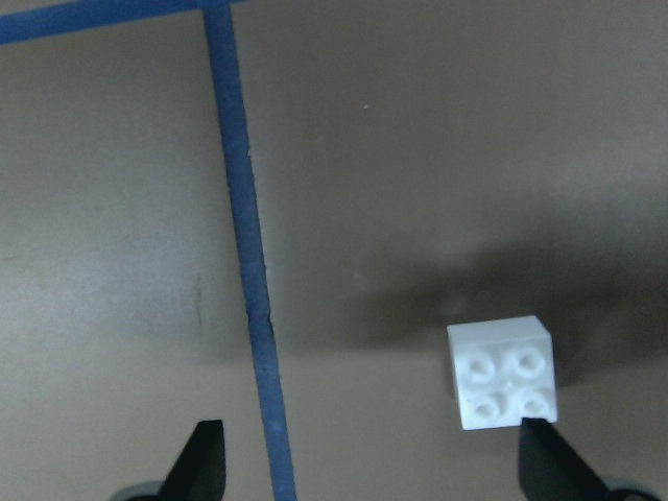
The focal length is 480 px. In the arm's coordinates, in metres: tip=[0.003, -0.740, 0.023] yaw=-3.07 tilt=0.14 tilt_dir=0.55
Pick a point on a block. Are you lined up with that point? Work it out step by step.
Block: pixel (501, 372)
Where the gripper would land: (378, 383)
Error right in the image ≈ 0.042 m
Error up in the image ≈ 0.016 m
Image right, in the arm's axes = (cos(yaw), sin(yaw)) = (cos(-3.07), sin(-3.07)) = (-0.997, -0.072)
Image up, in the arm's axes = (-sin(yaw), cos(yaw)) = (0.072, -0.997)
Move = error right × image right + error up × image up = 0.042 × (-0.997, -0.072) + 0.016 × (0.072, -0.997) = (-0.041, -0.019) m
Target = tip + move = (0.003, -0.740) + (-0.041, -0.019) = (-0.038, -0.759) m
Distance to move = √((-0.041)² + (-0.019)²) = 0.045 m
Lined up (within 0.02 m)? 0.045 ≥ 0.02, so no
